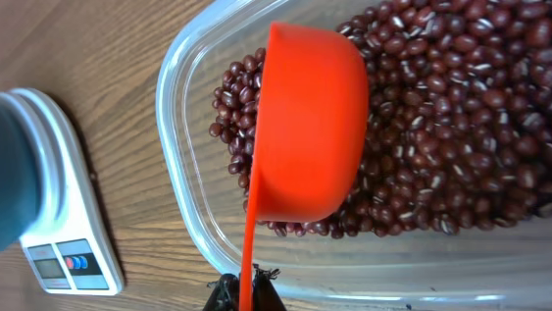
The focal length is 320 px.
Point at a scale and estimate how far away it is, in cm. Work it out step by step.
Position in the image: (66, 244)
Edges: (16, 88), (82, 293)
Size in pixels = √((82 - 16)² + (293 - 88)²) = 215 px
True size ≈ 21.5 cm
Depth = focal length · true size / size in pixels = 320 · 21.5 / 215 = 32.0 cm
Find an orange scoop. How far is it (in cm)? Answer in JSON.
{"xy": [312, 112], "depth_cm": 9.3}
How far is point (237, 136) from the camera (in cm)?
15.7
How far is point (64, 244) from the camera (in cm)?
31.9
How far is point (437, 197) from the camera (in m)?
0.118
